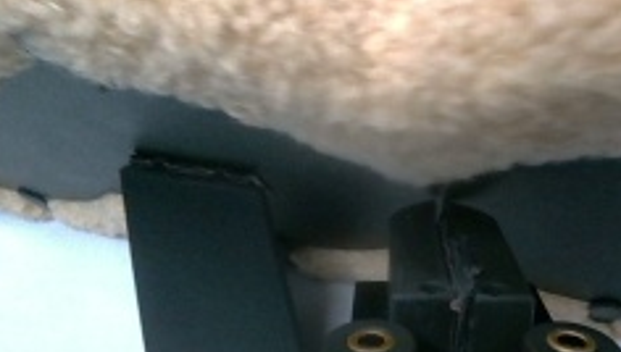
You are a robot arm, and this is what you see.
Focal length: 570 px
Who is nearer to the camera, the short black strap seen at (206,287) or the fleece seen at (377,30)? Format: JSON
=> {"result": "fleece"}
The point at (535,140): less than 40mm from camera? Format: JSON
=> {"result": false}
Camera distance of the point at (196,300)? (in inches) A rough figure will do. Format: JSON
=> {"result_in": 6}
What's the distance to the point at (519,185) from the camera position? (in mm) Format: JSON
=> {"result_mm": 91}
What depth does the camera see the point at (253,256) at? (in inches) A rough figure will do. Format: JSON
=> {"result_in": 5}
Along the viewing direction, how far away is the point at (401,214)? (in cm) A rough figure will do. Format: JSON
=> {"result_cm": 10}
